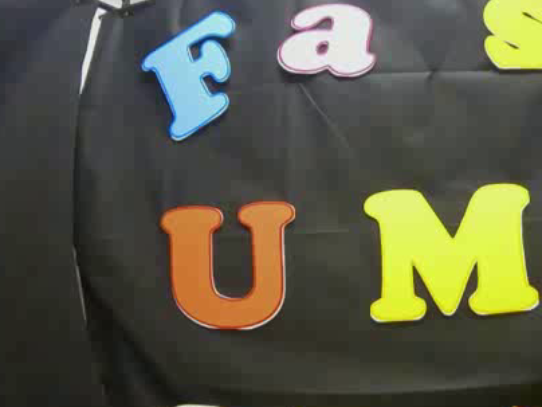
Tell me the distance from the viewpoint to pixel (530, 226). Give it in mm.
=> 700
what is distance of pixel (298, 208) to the camera
Give it in mm.
=> 845
dist pixel (298, 208) to pixel (333, 226)? Give it in mm.
=> 81
Depth to pixel (333, 226), please. Give it in mm.
=> 818
i need the depth for pixel (191, 54)
Give it in mm.
=> 992
